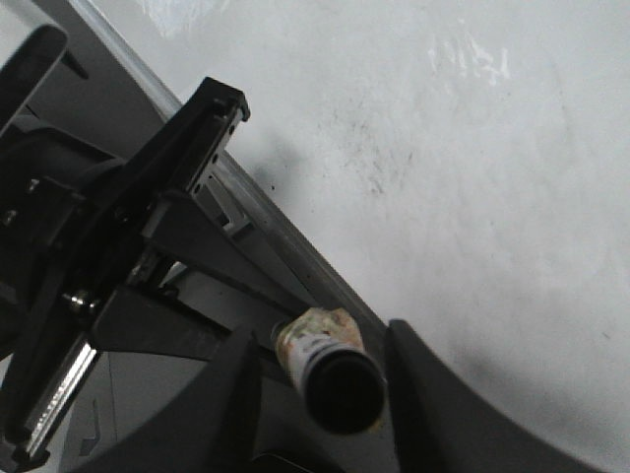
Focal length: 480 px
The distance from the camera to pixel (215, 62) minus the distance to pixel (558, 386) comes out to 155 millimeters.
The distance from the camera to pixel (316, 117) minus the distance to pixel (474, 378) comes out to 59 millimeters.
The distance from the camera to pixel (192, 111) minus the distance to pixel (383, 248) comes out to -42 millimeters.
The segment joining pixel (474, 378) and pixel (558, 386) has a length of 35 millimeters.
